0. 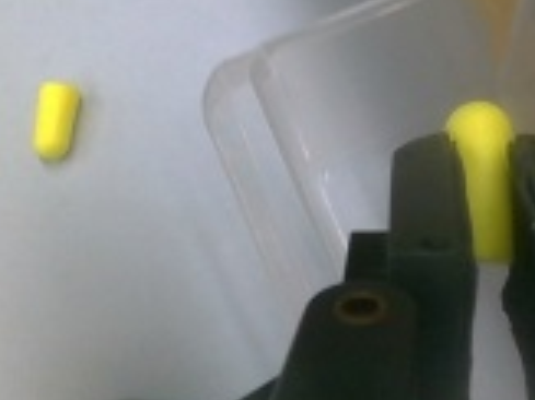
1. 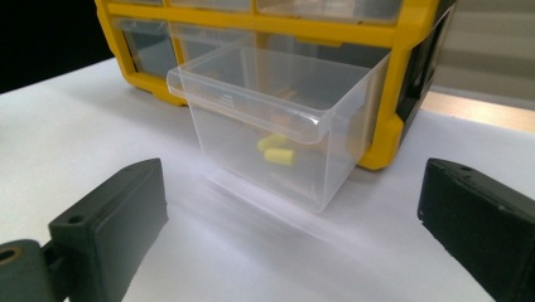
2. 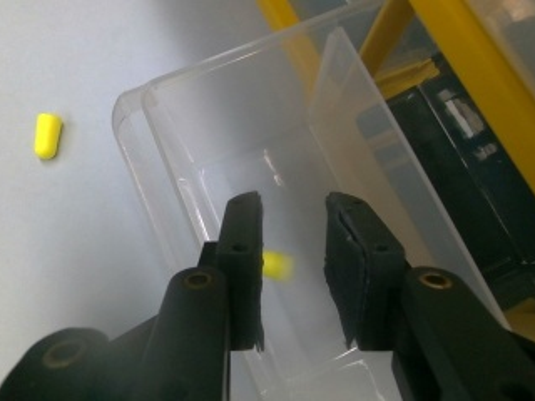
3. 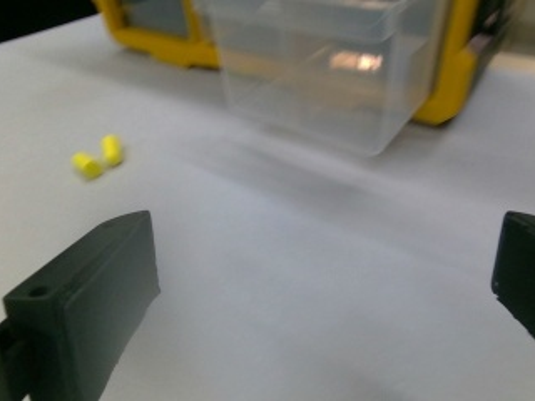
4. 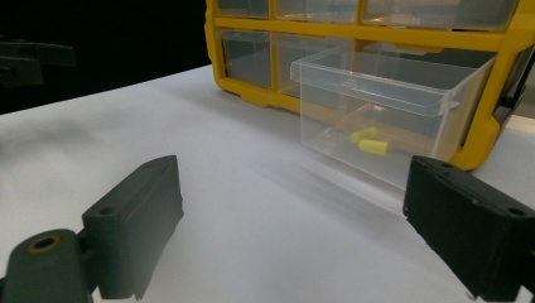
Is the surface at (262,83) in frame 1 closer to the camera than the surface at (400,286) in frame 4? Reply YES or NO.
NO
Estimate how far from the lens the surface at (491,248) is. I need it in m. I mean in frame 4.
0.064
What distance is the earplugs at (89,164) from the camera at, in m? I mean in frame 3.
0.243
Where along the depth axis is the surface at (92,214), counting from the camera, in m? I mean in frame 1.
0.061
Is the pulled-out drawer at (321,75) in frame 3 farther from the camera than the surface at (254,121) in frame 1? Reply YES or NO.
YES
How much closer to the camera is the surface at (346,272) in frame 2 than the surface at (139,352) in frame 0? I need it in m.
0.148
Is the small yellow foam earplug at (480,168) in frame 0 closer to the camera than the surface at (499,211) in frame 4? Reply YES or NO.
NO
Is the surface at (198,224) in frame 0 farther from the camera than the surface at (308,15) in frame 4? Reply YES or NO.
NO
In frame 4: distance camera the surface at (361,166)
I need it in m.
0.223
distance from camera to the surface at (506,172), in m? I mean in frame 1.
0.228
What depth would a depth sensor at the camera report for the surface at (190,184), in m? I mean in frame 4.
0.258
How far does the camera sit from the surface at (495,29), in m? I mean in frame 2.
0.094
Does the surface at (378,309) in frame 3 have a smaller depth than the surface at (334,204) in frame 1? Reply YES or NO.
YES
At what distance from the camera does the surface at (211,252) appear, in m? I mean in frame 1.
0.187
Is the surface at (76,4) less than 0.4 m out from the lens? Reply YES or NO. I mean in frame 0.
YES
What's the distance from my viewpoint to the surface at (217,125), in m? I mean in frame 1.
0.194
